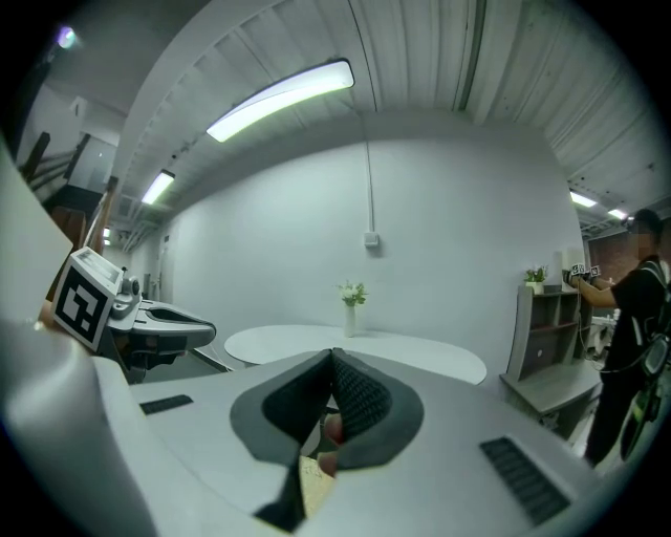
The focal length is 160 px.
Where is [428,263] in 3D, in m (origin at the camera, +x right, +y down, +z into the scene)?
(0.592, -0.027, 0.936)

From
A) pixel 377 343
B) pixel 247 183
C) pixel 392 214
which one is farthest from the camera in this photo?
pixel 247 183

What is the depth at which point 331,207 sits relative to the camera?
1.146 meters

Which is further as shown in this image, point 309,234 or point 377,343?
point 309,234

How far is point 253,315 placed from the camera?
1.319 meters

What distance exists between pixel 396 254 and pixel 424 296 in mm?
325

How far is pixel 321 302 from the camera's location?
1.134 metres

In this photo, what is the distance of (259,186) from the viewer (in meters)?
1.385

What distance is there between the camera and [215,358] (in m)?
1.484

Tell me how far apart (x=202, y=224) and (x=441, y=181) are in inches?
102.00

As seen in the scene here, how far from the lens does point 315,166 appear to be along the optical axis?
1.210 metres

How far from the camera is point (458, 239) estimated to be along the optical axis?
0.879m

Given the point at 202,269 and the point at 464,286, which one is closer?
the point at 464,286

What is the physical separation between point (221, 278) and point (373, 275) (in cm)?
153.8

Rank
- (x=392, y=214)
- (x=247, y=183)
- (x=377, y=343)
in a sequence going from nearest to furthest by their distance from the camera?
(x=377, y=343) → (x=392, y=214) → (x=247, y=183)

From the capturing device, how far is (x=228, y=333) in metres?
1.422

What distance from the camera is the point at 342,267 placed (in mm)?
1101

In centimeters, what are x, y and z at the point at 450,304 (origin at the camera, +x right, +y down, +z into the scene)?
(73.3, 23.6, 87.8)

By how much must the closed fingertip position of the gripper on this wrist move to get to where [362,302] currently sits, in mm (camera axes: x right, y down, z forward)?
(159, 149, 798)

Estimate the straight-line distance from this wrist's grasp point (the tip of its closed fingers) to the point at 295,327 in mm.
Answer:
1071

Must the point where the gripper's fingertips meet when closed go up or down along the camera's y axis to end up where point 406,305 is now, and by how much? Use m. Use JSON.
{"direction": "down", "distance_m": 0.192}

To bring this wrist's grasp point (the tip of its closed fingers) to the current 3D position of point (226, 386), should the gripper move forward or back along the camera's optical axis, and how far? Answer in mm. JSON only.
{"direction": "back", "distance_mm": 53}

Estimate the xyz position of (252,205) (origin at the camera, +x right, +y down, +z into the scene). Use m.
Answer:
(-0.827, -0.620, 1.395)

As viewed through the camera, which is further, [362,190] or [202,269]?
[202,269]

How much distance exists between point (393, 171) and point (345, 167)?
1.232ft

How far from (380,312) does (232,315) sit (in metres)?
1.416

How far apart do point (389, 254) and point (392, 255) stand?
22mm
